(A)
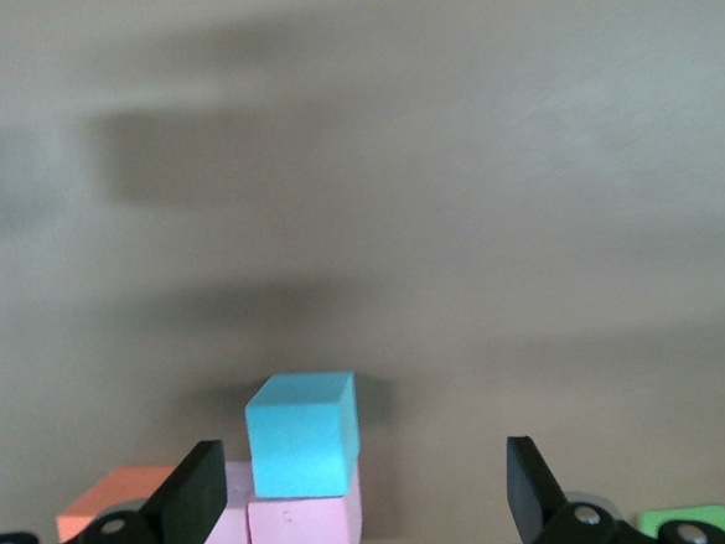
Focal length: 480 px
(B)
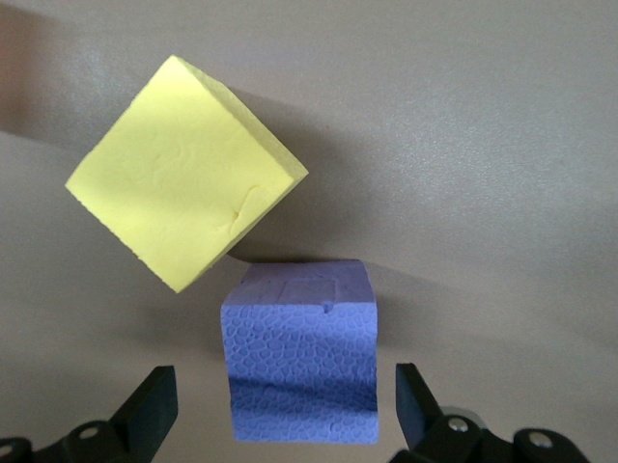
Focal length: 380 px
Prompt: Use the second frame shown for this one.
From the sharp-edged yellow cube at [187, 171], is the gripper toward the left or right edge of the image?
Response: right

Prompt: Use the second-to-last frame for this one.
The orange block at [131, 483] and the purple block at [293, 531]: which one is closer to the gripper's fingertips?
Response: the purple block

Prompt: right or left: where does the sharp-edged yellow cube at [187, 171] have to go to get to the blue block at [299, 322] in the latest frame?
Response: right

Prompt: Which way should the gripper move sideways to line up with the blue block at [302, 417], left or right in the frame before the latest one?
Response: left

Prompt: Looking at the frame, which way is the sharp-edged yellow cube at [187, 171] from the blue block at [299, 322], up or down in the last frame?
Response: up

